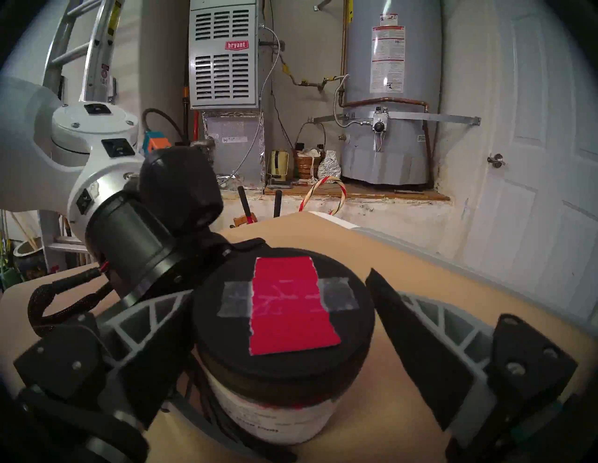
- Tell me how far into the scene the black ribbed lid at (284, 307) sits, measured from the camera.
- About 8.1 centimeters
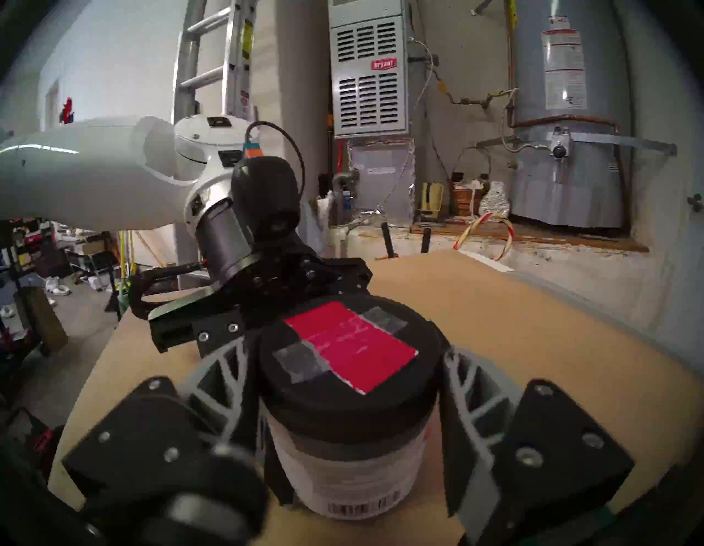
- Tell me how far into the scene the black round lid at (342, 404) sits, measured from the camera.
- About 7.8 centimeters
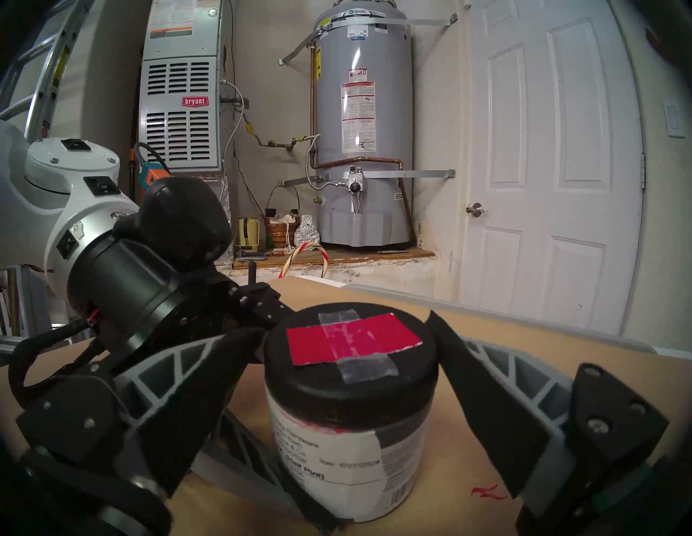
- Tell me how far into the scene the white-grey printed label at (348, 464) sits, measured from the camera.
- About 8.3 centimeters
